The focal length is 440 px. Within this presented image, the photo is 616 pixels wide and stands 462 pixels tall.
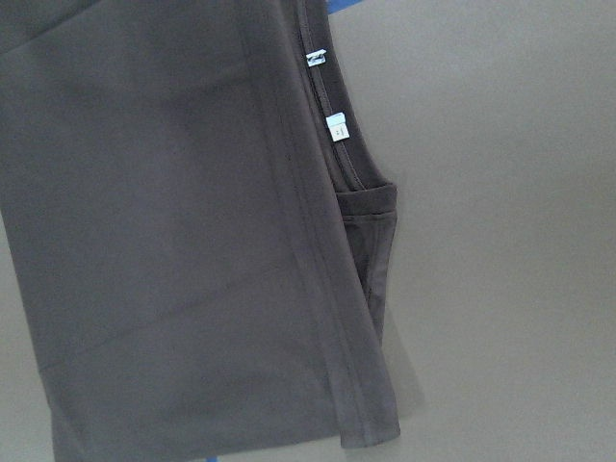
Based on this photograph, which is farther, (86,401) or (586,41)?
(86,401)

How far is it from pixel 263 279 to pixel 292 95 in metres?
0.138

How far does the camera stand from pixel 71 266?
0.389 m

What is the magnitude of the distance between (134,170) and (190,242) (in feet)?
0.260

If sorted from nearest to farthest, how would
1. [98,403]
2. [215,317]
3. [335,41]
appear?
[335,41] → [215,317] → [98,403]

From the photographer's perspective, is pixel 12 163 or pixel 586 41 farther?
pixel 12 163

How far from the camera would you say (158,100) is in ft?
1.191

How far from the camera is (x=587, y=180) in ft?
0.907

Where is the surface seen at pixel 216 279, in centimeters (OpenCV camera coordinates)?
(-7.3, 3.9, 34.7)

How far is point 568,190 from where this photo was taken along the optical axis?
11.01 inches

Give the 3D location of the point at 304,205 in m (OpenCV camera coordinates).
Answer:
(-0.003, -0.018, 0.325)

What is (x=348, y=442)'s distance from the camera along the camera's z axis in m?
0.316

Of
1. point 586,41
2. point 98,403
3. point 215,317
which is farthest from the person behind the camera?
point 98,403

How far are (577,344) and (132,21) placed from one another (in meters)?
0.411

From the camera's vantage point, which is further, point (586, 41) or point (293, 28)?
point (293, 28)

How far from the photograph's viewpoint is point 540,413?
0.283m

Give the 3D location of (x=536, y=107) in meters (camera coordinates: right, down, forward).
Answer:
(0.146, -0.078, 0.285)

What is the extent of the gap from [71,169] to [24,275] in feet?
0.357

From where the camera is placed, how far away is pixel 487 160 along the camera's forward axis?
293mm

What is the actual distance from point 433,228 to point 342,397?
13.5 cm

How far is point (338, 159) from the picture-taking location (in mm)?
322

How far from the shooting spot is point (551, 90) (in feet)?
0.928

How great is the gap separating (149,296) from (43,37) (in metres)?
0.254
